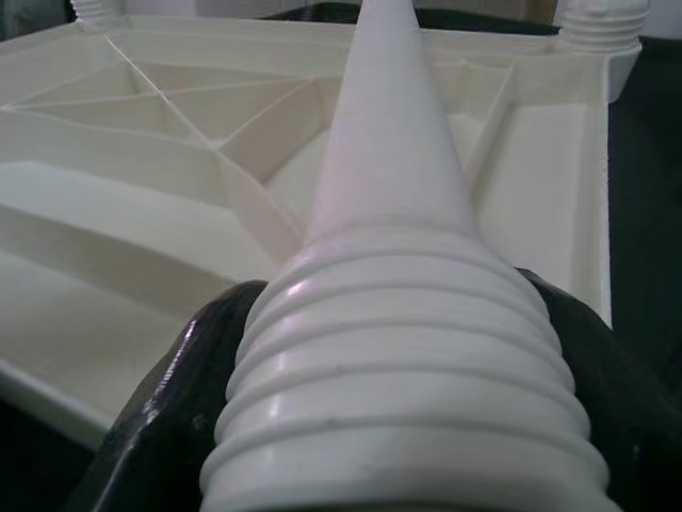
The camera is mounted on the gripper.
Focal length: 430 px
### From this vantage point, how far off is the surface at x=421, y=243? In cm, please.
6.3 cm.

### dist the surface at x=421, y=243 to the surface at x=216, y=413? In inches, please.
1.5 in.

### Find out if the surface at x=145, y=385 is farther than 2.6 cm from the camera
Yes.

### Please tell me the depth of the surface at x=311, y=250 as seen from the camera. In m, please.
0.065 m.

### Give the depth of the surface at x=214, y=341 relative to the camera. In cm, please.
6.8 cm.

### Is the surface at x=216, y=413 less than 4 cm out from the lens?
No.

